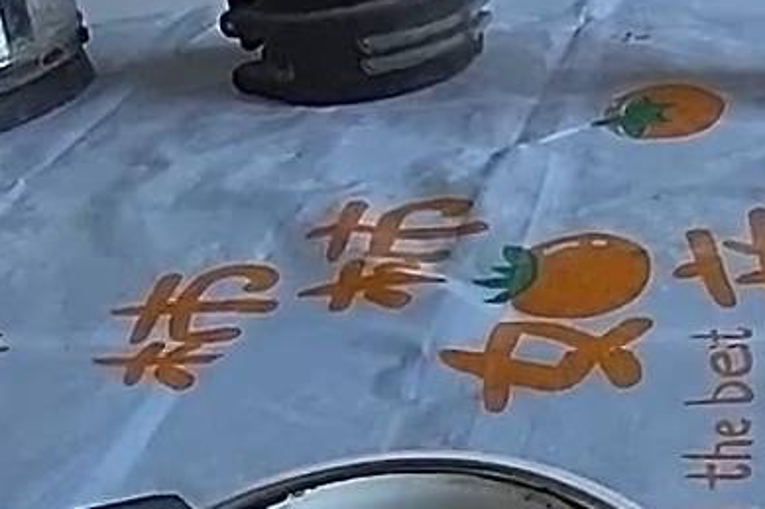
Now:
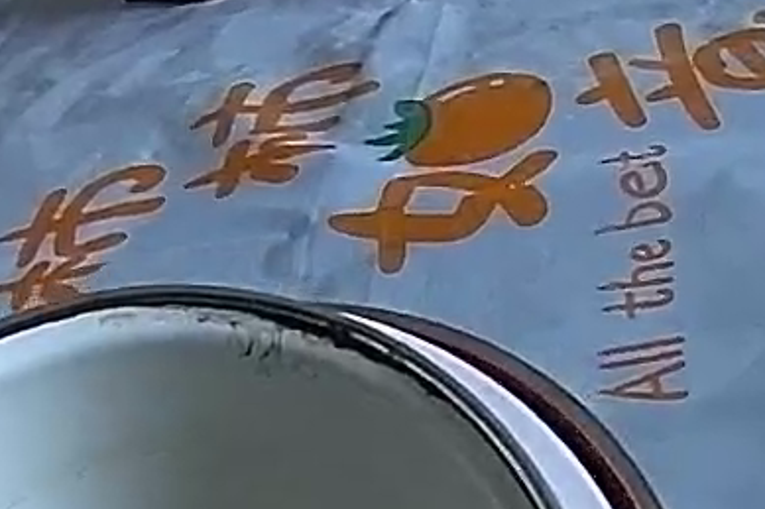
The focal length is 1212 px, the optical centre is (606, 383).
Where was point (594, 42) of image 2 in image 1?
[692, 216]
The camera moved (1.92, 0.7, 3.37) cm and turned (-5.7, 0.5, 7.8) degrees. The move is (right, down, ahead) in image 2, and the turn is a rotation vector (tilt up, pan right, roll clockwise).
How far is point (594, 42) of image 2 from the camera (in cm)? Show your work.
In image 1: (692, 216)
Lens distortion: too large to triangulate
Estimated depth ~ 38.3 cm
